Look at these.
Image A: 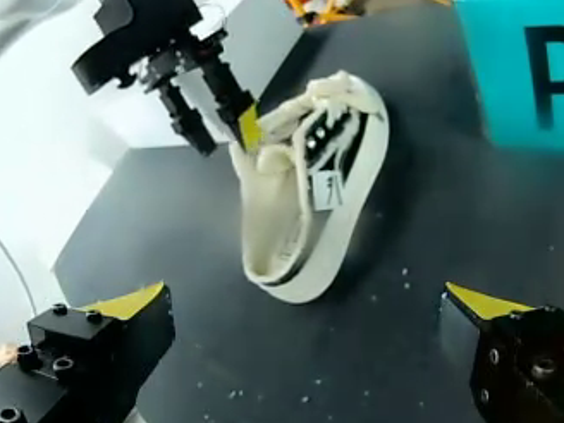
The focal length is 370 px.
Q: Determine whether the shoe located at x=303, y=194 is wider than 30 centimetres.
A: No.
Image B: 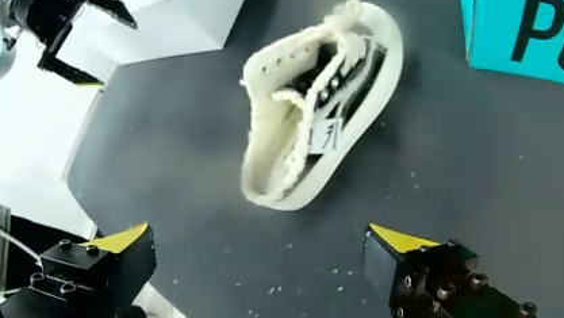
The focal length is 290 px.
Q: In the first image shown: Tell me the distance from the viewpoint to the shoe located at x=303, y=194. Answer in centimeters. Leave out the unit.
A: 30.3
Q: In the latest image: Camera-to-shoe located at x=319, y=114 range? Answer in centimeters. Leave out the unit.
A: 24.8
